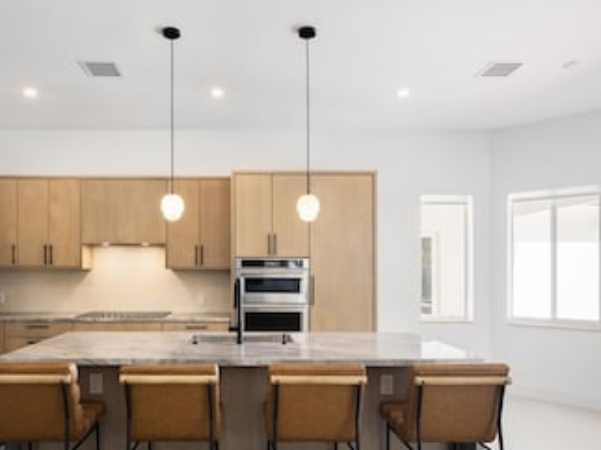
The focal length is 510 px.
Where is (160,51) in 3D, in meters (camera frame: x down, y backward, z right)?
(-1.21, -3.65, -0.99)

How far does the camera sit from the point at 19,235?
17.1 feet

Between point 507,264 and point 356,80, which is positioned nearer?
point 356,80

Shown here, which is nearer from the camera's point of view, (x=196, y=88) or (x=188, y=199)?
(x=196, y=88)

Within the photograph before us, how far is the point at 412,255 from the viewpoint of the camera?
577 centimetres

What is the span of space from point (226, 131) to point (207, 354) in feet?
11.5

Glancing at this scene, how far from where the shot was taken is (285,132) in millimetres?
5775

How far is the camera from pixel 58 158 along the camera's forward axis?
18.2ft

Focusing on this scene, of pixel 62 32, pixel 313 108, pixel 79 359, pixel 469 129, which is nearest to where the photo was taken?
pixel 79 359

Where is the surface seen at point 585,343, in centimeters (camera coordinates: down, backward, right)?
(121, -534, 283)

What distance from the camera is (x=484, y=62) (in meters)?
4.04

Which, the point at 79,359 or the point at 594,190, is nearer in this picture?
the point at 79,359

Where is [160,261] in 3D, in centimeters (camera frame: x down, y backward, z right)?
(42, -569, -159)

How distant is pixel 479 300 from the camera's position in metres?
5.86

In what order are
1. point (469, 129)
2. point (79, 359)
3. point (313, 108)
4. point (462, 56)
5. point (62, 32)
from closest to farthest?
point (79, 359)
point (62, 32)
point (462, 56)
point (313, 108)
point (469, 129)

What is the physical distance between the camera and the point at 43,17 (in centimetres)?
313

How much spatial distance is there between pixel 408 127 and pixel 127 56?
10.5 feet

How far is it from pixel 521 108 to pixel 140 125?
3.83 meters

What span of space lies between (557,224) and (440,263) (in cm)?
125

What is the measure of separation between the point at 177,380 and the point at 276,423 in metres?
0.50

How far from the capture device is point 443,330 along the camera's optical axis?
5.87 metres

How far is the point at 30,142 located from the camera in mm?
5527

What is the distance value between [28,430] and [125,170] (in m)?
3.76
